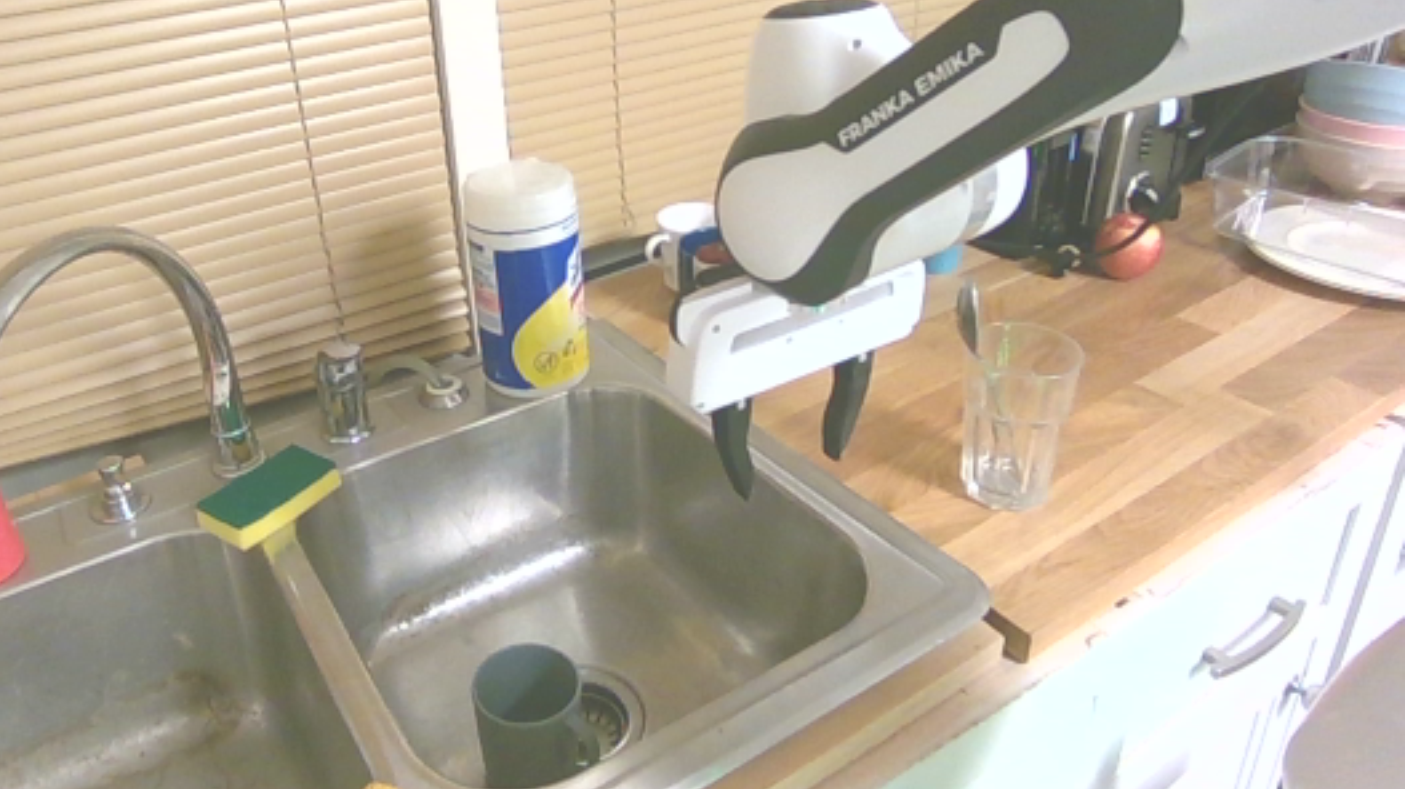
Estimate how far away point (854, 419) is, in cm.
78.2
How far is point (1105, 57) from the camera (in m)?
0.401
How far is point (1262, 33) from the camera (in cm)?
38.7
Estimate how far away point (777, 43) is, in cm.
62.5
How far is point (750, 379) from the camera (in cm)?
70.5
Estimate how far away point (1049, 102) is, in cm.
42.1
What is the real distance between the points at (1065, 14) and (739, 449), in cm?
40.7
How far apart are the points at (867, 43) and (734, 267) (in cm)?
16.3
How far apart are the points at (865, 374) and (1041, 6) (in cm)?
40.2
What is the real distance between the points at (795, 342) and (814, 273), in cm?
19.3
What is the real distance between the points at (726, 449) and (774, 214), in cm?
27.8
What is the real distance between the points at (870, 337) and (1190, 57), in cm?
37.3
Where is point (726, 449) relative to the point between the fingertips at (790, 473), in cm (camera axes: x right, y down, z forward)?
-5.3, -2.4, -3.3
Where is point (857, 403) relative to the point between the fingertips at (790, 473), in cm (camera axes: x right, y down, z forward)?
4.6, -5.3, -1.2
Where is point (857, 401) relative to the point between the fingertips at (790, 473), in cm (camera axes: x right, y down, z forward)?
4.6, -5.5, -1.3
